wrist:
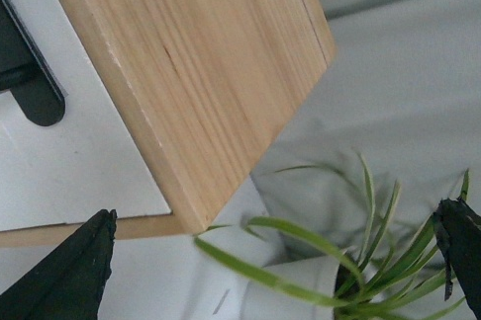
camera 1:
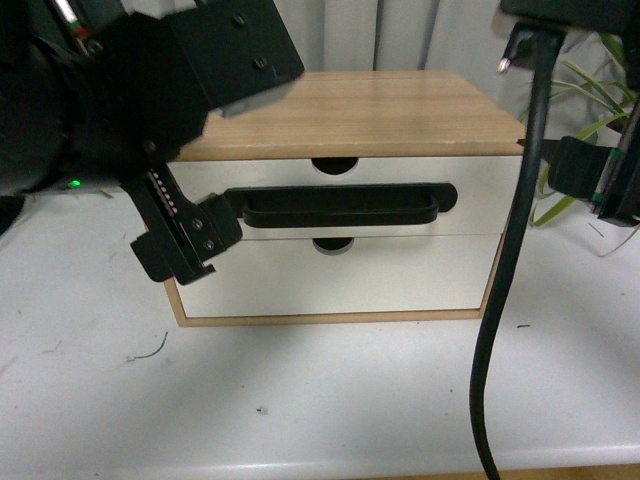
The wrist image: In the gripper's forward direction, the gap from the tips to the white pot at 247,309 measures 227 mm.
